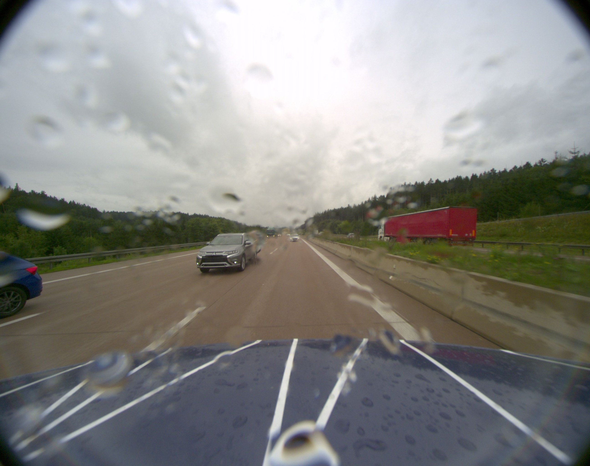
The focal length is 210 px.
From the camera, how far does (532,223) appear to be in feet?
83.2

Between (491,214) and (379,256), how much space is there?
53.8ft

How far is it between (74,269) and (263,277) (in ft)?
38.4

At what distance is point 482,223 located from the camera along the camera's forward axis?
17.1 meters

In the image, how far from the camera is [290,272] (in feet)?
29.3

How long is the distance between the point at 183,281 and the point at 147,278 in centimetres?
210

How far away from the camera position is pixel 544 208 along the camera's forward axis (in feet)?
99.2

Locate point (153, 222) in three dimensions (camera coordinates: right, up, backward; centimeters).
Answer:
(-5010, 436, -7250)

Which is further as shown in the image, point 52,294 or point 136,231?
point 136,231

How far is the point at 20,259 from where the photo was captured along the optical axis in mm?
4701

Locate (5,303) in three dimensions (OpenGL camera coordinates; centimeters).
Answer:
(-600, -141, -428)

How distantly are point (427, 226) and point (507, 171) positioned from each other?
3138 cm

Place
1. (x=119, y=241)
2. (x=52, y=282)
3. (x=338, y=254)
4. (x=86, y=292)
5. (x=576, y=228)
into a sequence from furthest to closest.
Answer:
(x=119, y=241) > (x=576, y=228) > (x=338, y=254) > (x=86, y=292) > (x=52, y=282)

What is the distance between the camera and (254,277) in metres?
8.04

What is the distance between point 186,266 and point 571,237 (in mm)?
33567

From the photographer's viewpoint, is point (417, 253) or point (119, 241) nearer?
point (417, 253)

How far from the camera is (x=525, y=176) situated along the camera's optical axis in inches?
1347

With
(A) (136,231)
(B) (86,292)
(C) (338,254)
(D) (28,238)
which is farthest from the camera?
(A) (136,231)

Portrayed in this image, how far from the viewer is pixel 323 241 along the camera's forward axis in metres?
21.3

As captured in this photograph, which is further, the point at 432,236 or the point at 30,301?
the point at 432,236

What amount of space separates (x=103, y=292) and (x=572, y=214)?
131ft

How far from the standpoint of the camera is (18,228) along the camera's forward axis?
38430mm

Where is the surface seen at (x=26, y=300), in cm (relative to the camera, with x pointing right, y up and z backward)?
(-596, -144, -458)
